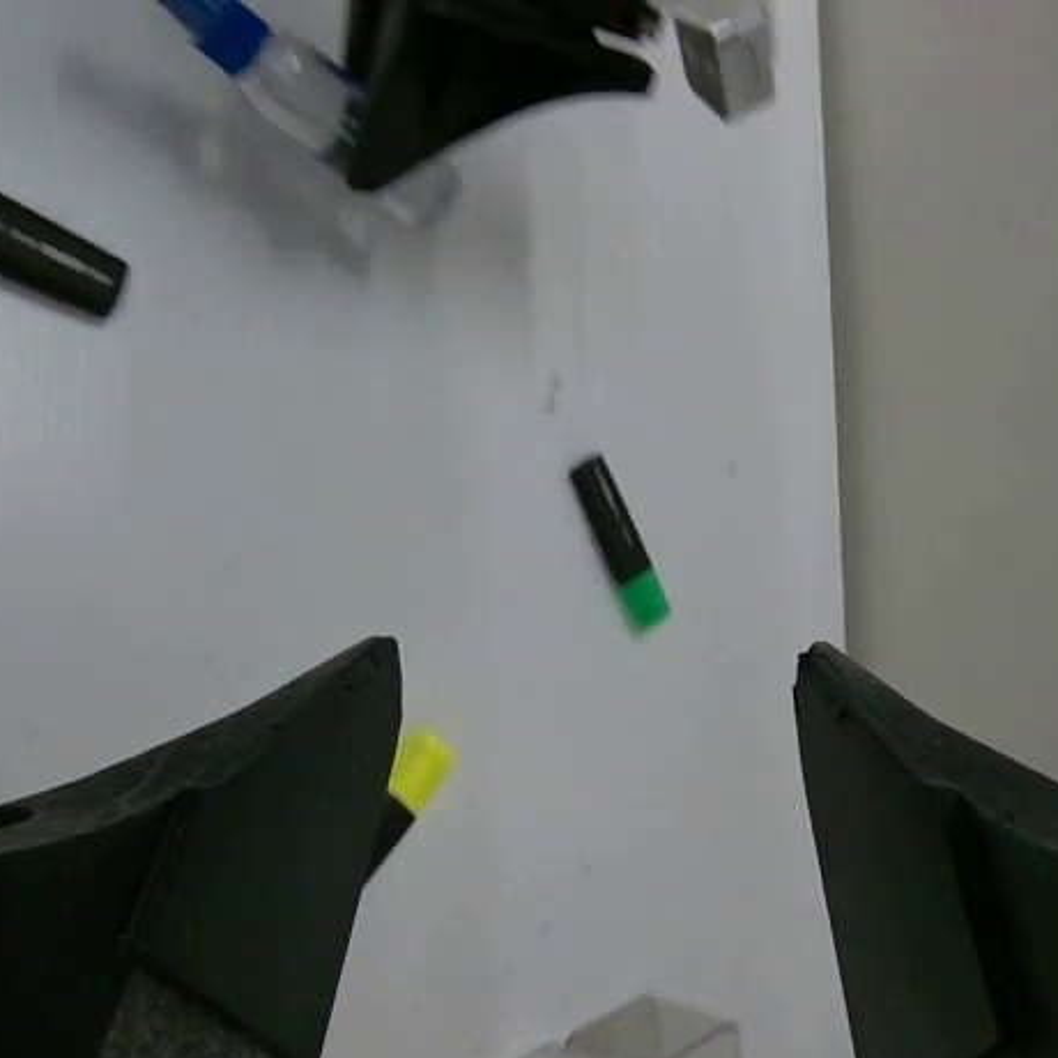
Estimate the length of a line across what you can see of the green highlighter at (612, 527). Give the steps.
Actual size ≈ 10.4 cm
Opposite edges: (585, 461), (655, 627)
Size in pixels = √((655 - 585)² + (627 - 461)²) = 180 px
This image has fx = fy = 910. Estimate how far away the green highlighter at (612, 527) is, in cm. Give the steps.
Distance from the camera = focal length × actual size / size in pixels = 910 × 10.4 / 180 = 52.6 cm
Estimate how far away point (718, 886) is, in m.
0.579
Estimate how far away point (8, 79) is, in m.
0.311
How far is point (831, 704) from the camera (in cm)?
12.1
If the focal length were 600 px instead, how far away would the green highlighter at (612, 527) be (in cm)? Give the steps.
Distance from the camera = focal length × actual size / size in pixels = 600 × 10.4 / 180 = 34.7 cm
